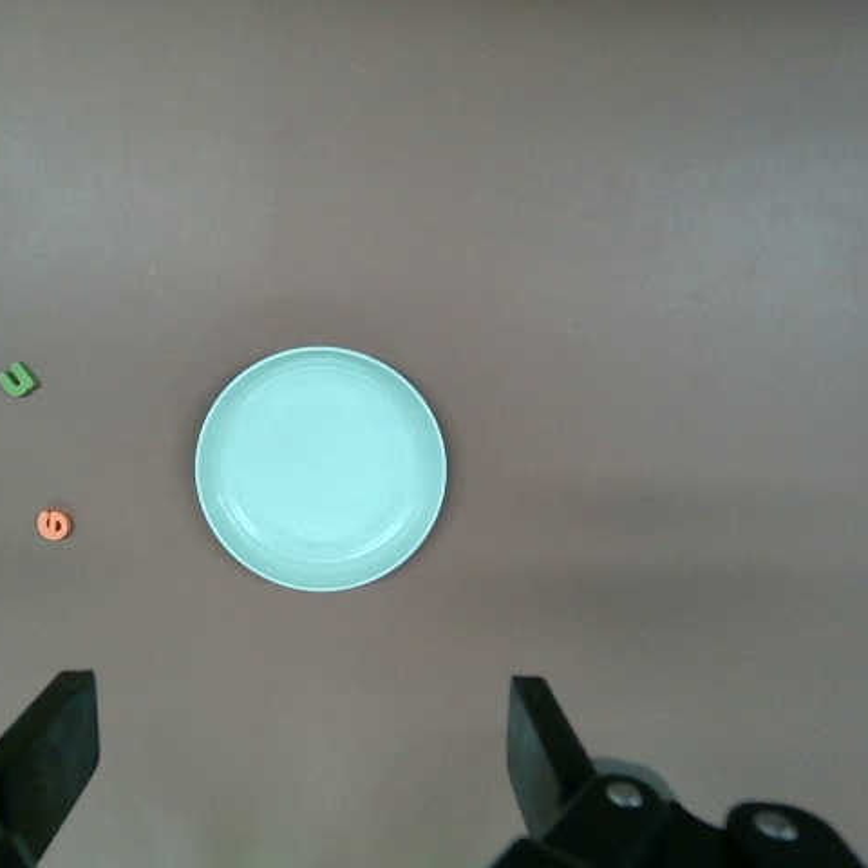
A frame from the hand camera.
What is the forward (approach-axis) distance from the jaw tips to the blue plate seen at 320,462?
Roughly 41 cm.

